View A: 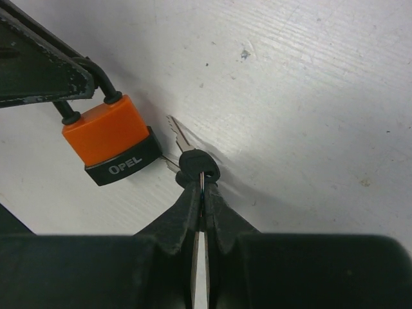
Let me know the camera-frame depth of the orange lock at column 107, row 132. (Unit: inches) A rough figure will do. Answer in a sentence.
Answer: It's 6 inches away.
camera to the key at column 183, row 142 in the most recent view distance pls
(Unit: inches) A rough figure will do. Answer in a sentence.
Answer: It's about 7 inches away.
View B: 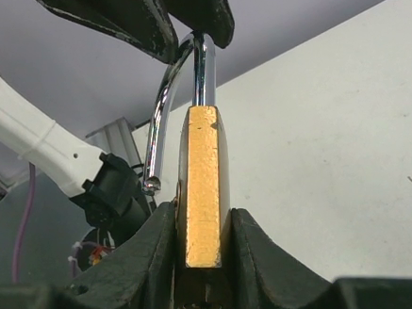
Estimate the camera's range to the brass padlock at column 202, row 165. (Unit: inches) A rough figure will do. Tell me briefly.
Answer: Looks like 5 inches.
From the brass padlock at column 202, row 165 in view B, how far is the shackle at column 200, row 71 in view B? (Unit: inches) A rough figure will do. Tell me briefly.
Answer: Straight line: 2 inches.
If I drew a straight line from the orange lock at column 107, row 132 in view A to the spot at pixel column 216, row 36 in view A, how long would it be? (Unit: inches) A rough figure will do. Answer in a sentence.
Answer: I get 3 inches.
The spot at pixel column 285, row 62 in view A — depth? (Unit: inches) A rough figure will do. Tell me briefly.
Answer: Depth: 6 inches.
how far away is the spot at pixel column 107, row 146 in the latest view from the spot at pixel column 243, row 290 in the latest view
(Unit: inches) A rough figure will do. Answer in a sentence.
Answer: That's roughly 30 inches.
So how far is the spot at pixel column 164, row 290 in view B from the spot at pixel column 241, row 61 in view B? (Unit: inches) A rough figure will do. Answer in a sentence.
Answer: The distance is about 32 inches.
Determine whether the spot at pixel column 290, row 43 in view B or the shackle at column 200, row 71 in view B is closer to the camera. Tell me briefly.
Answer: Closer: the shackle at column 200, row 71 in view B
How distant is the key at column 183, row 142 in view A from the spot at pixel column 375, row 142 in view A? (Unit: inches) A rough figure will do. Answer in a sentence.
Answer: They're about 4 inches apart.
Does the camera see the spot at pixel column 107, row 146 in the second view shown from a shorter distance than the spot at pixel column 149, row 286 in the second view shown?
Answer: No
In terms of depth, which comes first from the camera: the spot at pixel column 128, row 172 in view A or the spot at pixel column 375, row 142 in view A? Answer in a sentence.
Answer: The spot at pixel column 375, row 142 in view A is nearer the lens.
